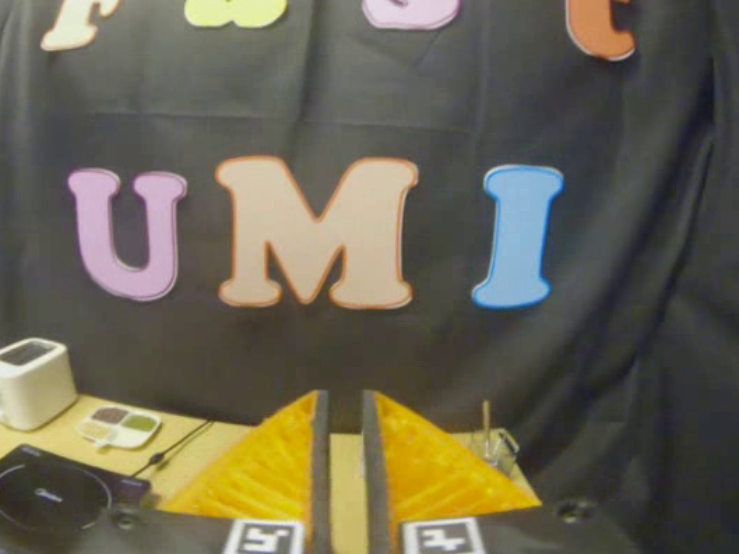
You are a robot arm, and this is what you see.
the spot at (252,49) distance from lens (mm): 754
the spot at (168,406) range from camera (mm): 889
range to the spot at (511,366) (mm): 909
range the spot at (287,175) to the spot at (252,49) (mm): 302
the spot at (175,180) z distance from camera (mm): 787
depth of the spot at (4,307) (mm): 813
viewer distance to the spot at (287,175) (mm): 812
